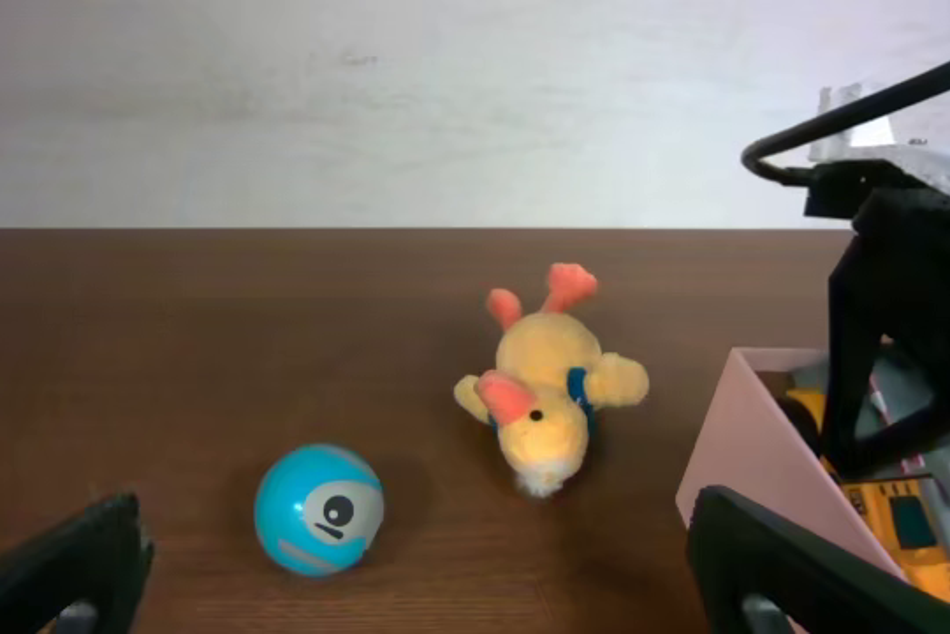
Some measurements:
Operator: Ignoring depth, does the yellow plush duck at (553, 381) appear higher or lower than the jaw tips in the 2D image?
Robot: higher
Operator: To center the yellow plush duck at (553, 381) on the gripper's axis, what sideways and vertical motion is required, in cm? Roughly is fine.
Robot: right by 7 cm, down by 10 cm
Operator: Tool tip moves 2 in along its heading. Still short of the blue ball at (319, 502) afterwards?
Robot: yes
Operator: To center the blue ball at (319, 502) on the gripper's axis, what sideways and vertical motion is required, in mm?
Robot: left by 44 mm, down by 103 mm
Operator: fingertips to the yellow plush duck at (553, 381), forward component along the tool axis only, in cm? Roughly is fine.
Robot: 21 cm
